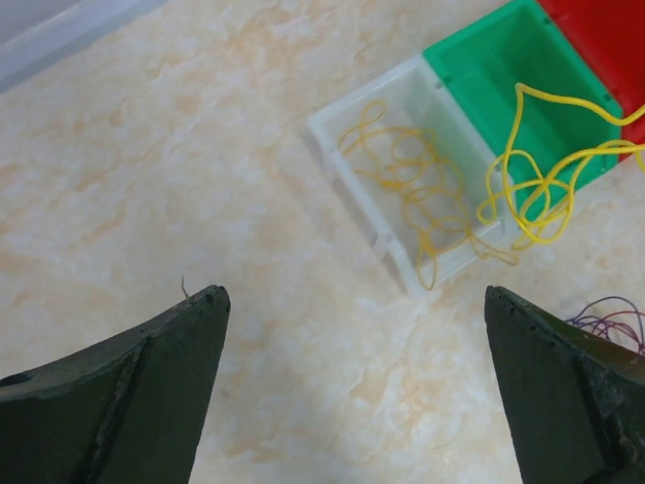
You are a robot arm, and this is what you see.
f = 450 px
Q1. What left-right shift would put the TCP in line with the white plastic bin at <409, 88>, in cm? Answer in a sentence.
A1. Measured left/right from the fingertips, the white plastic bin at <409, 88> sits 5.0 cm to the right.

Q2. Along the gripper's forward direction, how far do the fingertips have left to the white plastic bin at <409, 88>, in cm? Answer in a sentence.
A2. The along-axis distance from the fingertips to the white plastic bin at <409, 88> works out to 28.9 cm.

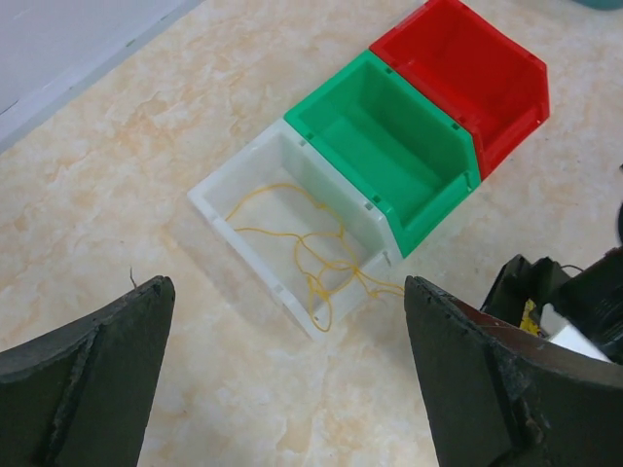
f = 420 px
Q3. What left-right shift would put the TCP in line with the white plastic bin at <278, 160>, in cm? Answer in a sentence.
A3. Measured left/right from the fingertips, the white plastic bin at <278, 160> sits 1.0 cm to the left.

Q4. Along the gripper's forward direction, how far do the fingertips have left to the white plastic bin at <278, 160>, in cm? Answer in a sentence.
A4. The along-axis distance from the fingertips to the white plastic bin at <278, 160> works out to 27.5 cm.

